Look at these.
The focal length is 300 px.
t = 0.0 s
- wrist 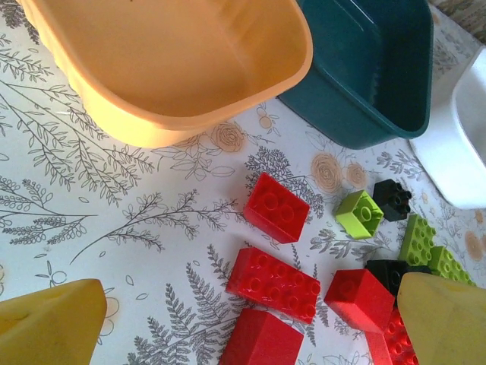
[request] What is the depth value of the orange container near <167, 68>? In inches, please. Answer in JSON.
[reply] {"estimate_in": 8.7}
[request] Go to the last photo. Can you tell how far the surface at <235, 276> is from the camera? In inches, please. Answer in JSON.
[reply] {"estimate_in": 7.9}
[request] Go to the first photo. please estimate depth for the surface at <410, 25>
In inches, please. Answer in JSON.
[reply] {"estimate_in": 14.3}
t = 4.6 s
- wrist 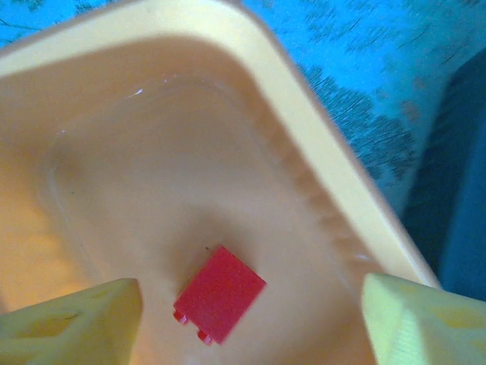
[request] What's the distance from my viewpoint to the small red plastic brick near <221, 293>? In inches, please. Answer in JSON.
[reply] {"estimate_in": 5.9}
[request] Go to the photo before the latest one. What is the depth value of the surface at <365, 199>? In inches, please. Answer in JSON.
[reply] {"estimate_in": 10.6}
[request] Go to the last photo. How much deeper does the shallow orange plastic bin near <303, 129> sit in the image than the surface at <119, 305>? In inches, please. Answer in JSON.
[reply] {"estimate_in": 2.8}
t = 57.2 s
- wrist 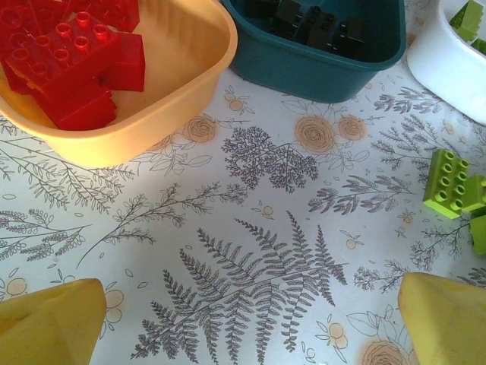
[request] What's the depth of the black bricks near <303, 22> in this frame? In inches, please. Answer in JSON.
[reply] {"estimate_in": 11.8}
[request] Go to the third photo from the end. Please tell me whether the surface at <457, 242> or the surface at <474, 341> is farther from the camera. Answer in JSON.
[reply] {"estimate": "surface at <457, 242>"}
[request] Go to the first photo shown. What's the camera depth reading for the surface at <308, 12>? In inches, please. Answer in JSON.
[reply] {"estimate_in": 13.1}
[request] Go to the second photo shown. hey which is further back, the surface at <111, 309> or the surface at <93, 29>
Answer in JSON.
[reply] {"estimate": "surface at <93, 29>"}
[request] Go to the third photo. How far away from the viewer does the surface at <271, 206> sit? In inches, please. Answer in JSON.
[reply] {"estimate_in": 9.4}
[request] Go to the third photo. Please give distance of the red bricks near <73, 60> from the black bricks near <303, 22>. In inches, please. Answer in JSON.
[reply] {"estimate_in": 8.7}
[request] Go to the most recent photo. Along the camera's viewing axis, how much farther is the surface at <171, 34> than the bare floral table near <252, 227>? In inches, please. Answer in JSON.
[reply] {"estimate_in": 1.8}
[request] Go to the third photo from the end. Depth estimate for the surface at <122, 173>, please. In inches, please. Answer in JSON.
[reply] {"estimate_in": 7.5}
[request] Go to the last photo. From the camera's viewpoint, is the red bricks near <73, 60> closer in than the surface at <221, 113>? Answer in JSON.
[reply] {"estimate": true}
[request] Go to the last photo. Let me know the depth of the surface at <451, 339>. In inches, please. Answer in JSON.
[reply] {"estimate_in": 2.8}
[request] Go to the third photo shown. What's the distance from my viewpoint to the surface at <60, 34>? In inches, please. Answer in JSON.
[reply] {"estimate_in": 7.5}
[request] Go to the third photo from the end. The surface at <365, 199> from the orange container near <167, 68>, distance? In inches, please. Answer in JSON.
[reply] {"estimate_in": 8.0}
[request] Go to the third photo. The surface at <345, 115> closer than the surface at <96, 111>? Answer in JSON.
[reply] {"estimate": false}
